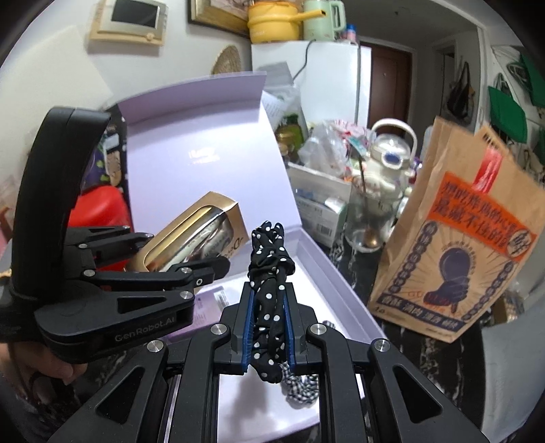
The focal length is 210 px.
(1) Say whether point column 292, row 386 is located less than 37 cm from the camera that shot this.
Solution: Yes
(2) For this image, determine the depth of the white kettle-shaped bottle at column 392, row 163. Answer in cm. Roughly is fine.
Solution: 30 cm
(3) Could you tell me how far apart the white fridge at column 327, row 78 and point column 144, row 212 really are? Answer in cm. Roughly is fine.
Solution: 83 cm
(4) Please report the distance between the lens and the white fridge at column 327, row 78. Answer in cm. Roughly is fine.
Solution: 65 cm
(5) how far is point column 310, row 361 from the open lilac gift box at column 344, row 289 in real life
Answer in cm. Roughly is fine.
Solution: 17 cm
